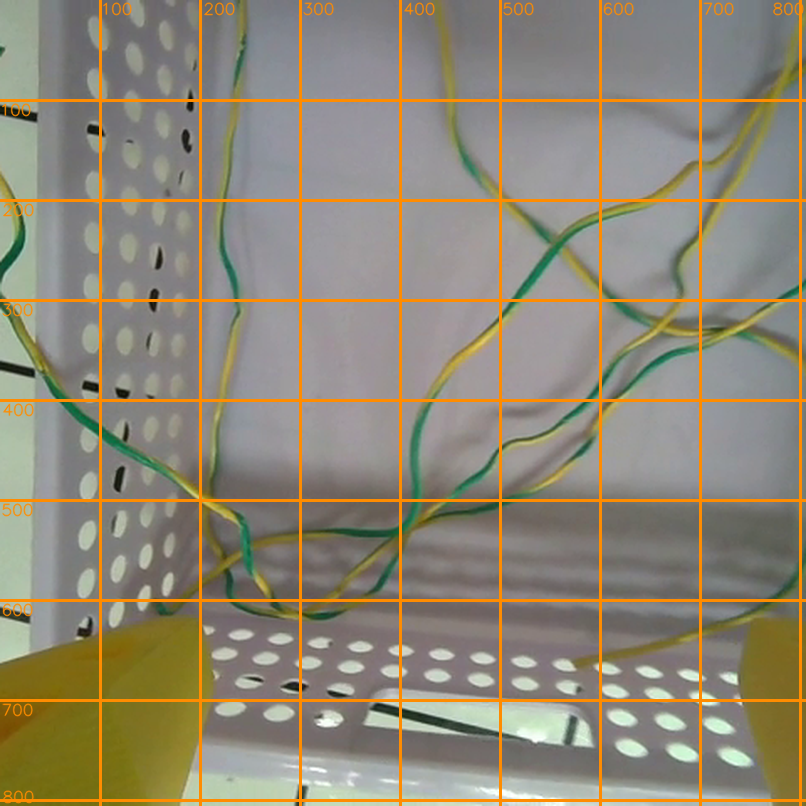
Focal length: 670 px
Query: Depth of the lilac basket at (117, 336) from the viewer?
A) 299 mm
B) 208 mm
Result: B)
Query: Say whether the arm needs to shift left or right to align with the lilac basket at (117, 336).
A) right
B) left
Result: B)
